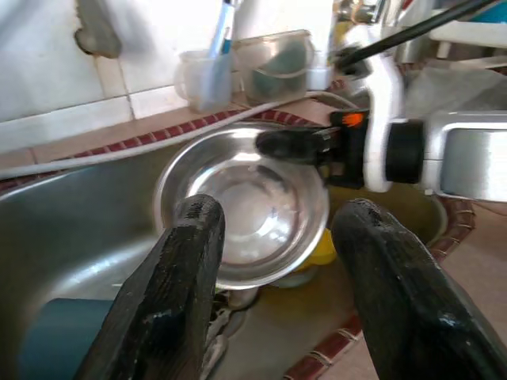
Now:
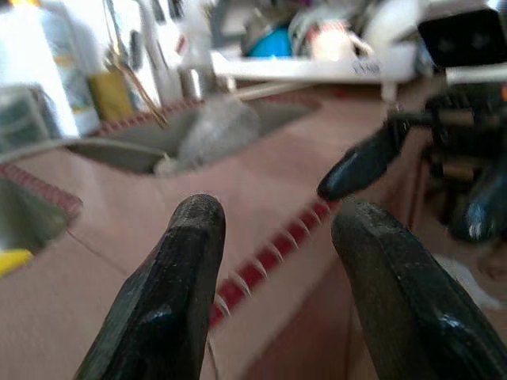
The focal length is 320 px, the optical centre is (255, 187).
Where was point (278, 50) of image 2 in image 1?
out of view
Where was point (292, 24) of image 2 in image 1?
out of view
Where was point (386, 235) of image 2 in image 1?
on the gripper
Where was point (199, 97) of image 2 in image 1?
[406, 60]
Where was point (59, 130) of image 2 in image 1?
[307, 81]
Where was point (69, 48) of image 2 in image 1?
out of view
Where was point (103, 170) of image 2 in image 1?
hidden
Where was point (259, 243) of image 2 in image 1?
out of view
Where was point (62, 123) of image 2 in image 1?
[314, 74]
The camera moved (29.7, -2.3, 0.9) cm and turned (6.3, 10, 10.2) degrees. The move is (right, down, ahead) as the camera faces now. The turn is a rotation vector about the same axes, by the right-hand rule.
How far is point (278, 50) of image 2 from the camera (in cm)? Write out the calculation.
Match in image 1: out of view, so can't triangulate
Depth ~ 75.9 cm
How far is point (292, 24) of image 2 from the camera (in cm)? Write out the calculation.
Match in image 1: out of view, so can't triangulate
Depth ~ 74.0 cm
